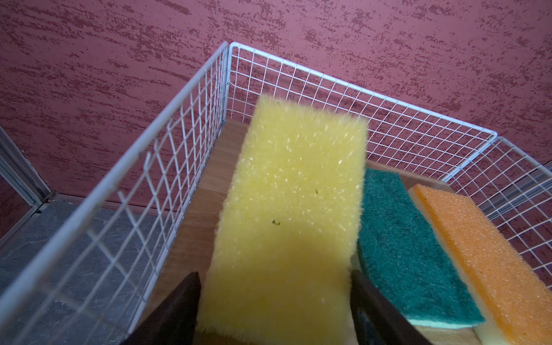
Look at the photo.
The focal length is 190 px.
Which edge of the image, left or right, should be trimmed inward to remove the green sponge located at (397, 239) while keeping the yellow sponge located at (295, 185)?
right
To push the yellow sponge located at (295, 185) away from the green sponge located at (397, 239), which side of the yellow sponge located at (295, 185) does my hand go on, right or left, from the camera's view?
right
